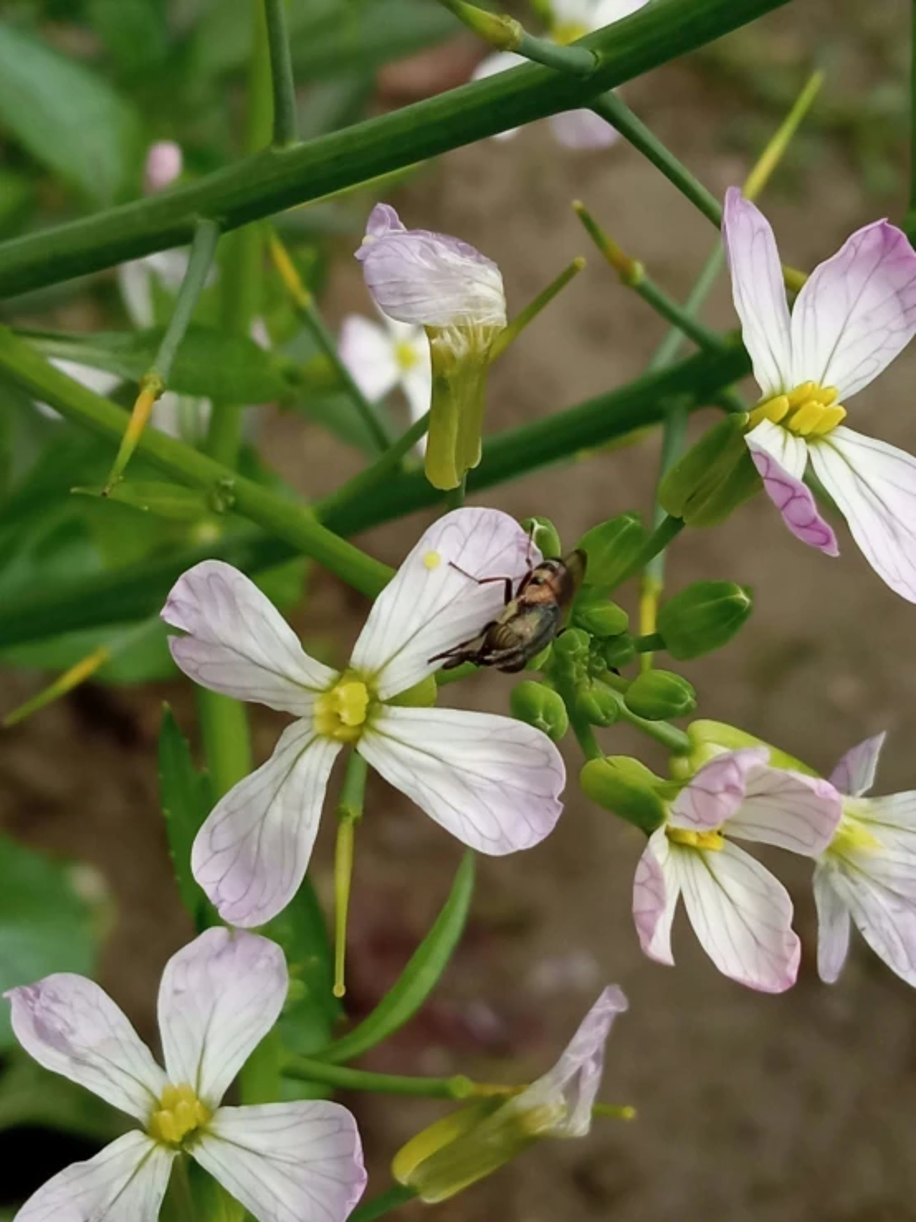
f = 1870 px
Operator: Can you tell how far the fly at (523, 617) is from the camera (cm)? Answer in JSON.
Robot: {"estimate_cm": 10}
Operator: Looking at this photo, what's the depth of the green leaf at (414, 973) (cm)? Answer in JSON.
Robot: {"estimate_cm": 11}
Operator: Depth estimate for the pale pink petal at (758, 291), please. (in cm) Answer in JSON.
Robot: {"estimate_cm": 10}
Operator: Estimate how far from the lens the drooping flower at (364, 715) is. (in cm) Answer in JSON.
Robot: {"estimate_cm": 10}
